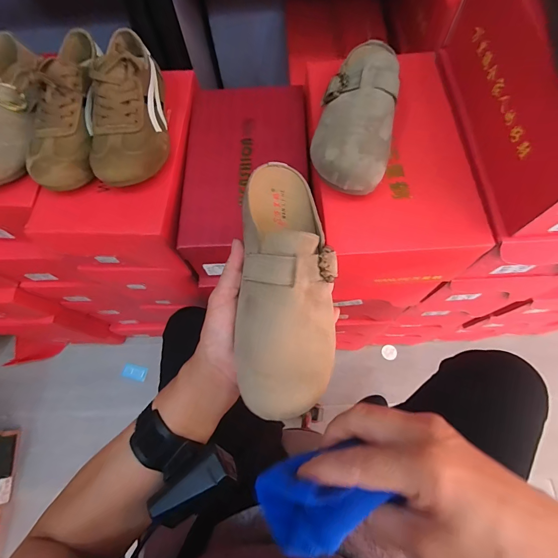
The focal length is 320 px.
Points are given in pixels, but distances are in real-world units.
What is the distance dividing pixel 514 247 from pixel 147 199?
46.0cm

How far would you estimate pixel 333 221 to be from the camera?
1.214 ft

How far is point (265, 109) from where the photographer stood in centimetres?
49.1

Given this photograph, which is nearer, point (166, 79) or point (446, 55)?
point (446, 55)

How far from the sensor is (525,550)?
17.2 cm

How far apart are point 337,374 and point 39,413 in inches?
36.29

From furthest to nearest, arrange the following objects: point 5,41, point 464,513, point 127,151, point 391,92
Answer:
1. point 5,41
2. point 127,151
3. point 391,92
4. point 464,513

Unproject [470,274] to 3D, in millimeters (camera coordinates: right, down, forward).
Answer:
(267, -6, 445)

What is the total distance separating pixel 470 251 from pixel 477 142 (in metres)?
0.144

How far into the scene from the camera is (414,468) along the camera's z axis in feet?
0.597

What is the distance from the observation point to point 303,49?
0.573 m

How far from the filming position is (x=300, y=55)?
1.865 ft

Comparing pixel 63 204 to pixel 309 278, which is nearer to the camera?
pixel 309 278

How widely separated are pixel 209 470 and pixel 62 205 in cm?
38.8

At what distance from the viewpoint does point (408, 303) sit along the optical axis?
1.855 feet

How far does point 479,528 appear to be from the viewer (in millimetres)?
172

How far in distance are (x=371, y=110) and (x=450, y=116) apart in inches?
5.66

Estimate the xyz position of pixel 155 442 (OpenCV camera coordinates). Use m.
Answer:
(-0.107, 0.141, 0.275)

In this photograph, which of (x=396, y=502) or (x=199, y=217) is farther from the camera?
(x=199, y=217)

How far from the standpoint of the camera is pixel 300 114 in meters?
0.494

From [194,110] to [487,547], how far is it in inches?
22.56

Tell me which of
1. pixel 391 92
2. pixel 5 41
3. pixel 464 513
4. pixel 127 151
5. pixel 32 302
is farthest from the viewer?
pixel 32 302

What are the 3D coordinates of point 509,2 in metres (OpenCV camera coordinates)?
(0.244, -0.293, 0.338)
